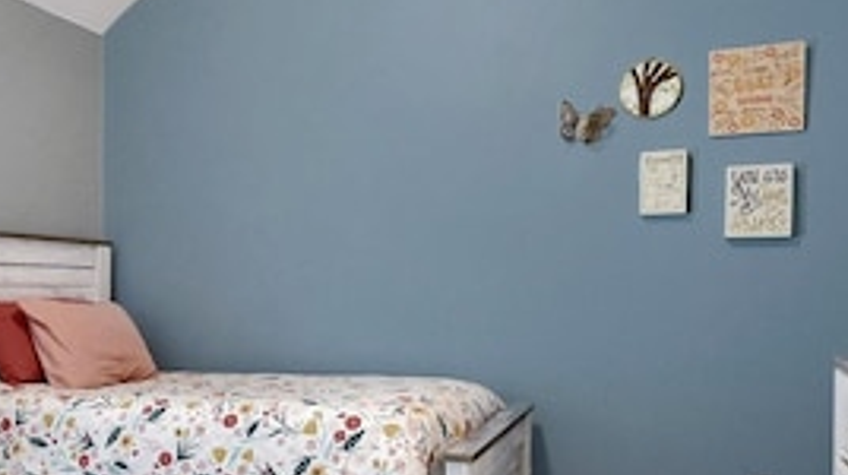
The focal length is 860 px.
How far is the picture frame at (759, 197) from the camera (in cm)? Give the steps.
Endpoints: (761, 163), (760, 241)
Real size ≈ 25.4 cm
Apparent size = √((761 − 760)² + (241 − 163)²) = 78 px
Distance from the camera = focal length × real size ÷ apparent size = 860 × 25.4 ÷ 78 = 280.1 cm
